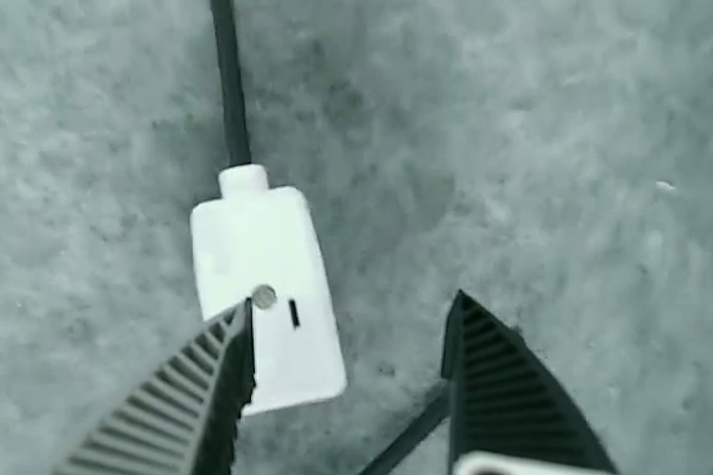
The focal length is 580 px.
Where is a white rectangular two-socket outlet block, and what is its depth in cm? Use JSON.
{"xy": [255, 238], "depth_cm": 13.7}
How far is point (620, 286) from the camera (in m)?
0.162
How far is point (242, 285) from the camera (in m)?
0.136
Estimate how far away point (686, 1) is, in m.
0.160
